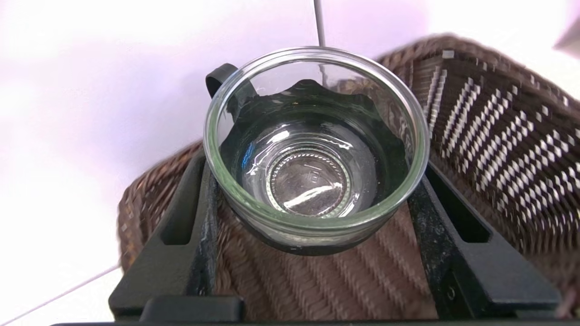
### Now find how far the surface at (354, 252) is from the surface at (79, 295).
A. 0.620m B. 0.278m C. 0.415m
B

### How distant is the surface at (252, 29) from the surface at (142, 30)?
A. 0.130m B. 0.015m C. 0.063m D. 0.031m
C

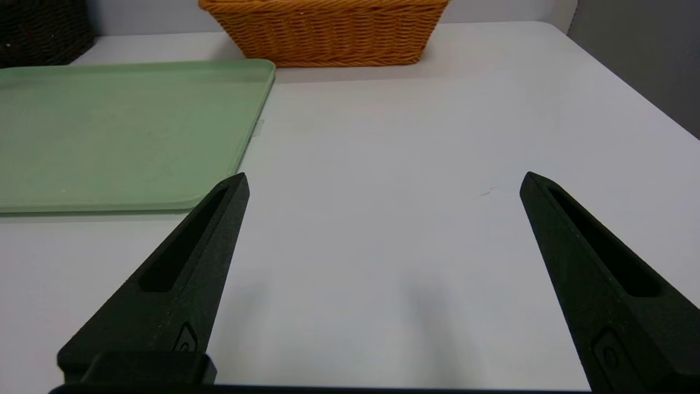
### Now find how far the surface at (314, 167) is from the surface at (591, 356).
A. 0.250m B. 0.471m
A

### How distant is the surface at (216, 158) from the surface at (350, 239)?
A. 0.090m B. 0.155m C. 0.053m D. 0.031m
B

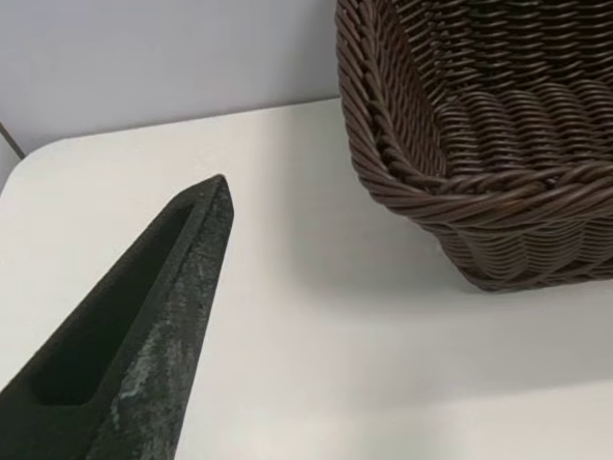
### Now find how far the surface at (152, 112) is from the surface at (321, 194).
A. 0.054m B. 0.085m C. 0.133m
C

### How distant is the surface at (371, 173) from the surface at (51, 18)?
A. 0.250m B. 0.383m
A

